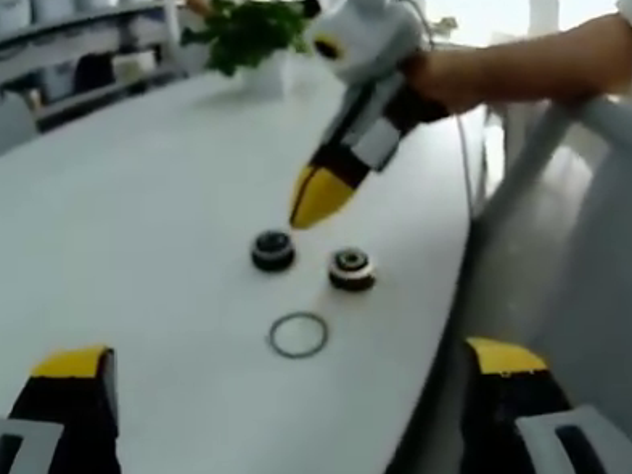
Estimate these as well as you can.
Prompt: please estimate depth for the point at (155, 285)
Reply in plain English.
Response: In camera coordinates, the point at (155, 285) has a depth of 303 millimeters.

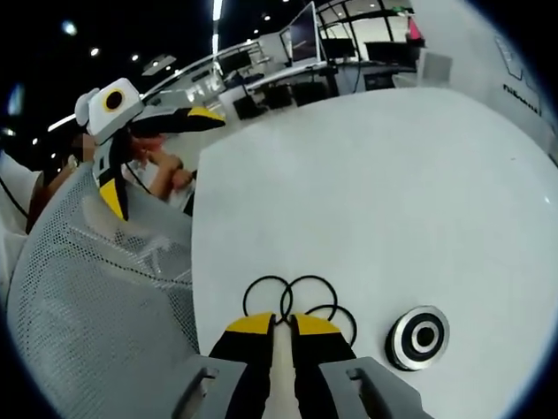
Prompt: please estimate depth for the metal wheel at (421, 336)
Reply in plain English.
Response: In camera coordinates, the metal wheel at (421, 336) has a depth of 65 millimeters.

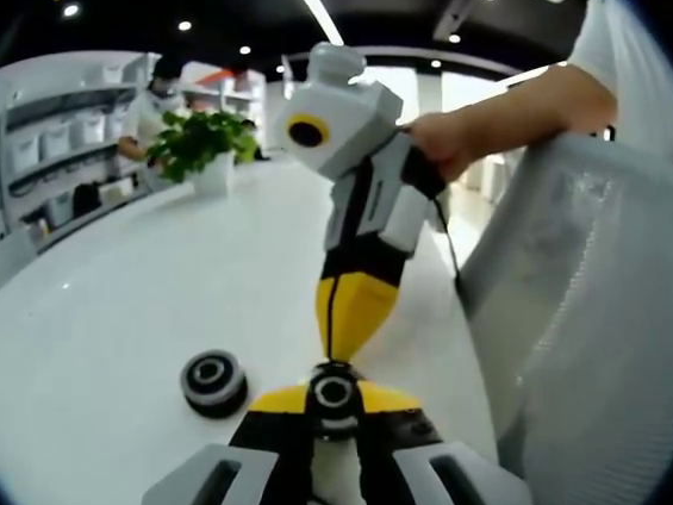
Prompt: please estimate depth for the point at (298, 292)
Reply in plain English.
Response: In camera coordinates, the point at (298, 292) has a depth of 237 millimeters.

